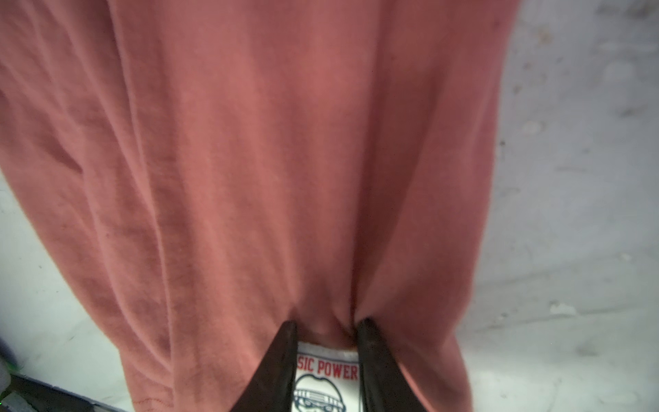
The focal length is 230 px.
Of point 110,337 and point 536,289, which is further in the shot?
point 110,337

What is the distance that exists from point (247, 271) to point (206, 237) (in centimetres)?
2.1

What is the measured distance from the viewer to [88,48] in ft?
0.24

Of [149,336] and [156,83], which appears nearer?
[156,83]

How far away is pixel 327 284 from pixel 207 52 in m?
0.08

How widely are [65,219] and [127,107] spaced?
0.07m

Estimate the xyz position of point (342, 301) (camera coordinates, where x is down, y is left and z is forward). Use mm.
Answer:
(33, -5, 86)

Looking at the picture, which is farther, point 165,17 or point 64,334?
point 64,334

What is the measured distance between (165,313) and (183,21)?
11.5cm

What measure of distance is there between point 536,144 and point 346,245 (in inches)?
2.35

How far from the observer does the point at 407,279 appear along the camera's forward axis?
0.08 m

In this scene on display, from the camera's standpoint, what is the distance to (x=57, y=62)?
8.0cm

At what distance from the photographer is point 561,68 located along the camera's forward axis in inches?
2.20

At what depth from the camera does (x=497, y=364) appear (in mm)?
91

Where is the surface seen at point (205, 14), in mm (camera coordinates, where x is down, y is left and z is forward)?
(-51, 35, 64)

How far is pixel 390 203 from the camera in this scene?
0.07 m

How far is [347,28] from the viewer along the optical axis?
0.06m

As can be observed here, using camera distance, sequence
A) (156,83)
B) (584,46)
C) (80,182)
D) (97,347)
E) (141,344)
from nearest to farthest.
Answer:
(584,46), (156,83), (80,182), (141,344), (97,347)

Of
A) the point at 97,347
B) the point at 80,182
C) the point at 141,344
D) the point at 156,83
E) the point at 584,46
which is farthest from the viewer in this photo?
the point at 97,347

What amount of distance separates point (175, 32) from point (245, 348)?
114 millimetres

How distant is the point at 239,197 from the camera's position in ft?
0.27

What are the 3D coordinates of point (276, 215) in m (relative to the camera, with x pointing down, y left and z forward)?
(0.003, 0.019, 0.082)

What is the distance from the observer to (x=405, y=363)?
8.8 centimetres
